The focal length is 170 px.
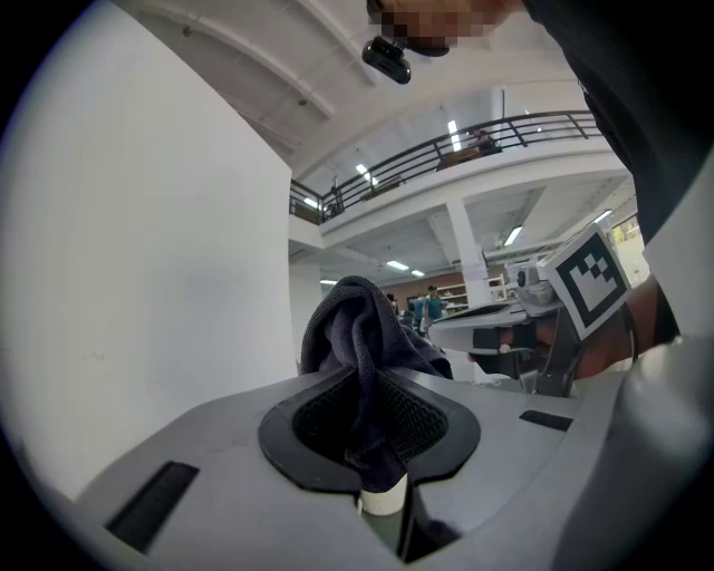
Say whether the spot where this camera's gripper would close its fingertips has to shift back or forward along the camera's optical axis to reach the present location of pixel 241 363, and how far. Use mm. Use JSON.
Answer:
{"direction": "forward", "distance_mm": 437}

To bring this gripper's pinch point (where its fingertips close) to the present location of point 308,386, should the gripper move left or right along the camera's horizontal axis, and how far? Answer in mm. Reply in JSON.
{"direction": "left", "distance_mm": 34}

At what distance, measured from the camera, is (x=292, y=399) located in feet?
0.21

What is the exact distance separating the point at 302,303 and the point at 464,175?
4.21 metres

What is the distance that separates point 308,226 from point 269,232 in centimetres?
266.0

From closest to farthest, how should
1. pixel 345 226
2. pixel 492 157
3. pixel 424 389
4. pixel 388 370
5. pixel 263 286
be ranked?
pixel 424 389 < pixel 388 370 < pixel 263 286 < pixel 492 157 < pixel 345 226

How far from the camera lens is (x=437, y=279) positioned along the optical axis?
4.64m

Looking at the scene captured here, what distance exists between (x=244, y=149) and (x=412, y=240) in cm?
344.5

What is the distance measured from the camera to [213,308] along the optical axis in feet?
1.66

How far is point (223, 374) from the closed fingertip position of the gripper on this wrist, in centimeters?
69.5

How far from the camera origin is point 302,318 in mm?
3972

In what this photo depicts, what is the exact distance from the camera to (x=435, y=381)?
0.245 ft

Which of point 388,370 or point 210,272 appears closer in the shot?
point 388,370

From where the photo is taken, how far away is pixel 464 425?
44 millimetres

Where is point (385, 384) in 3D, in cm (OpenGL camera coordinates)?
(1.4, -5.6, -8.6)

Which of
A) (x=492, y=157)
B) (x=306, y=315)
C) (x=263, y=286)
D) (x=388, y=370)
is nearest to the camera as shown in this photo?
(x=388, y=370)

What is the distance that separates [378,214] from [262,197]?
94.06 inches

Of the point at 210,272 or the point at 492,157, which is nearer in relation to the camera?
the point at 210,272

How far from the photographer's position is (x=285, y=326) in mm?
745

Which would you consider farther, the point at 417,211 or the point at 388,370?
the point at 417,211

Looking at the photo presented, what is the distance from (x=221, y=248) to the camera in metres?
0.56

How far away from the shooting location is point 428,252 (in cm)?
424.3

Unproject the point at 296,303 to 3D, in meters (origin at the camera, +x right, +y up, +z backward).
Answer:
(-1.570, -0.471, -3.917)

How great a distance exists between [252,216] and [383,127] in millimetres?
2764

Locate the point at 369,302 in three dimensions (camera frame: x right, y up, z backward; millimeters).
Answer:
(5, -11, -104)

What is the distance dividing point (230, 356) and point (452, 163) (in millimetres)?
3510

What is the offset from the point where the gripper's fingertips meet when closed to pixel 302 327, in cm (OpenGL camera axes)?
(-142.5, -99.1, -381.1)
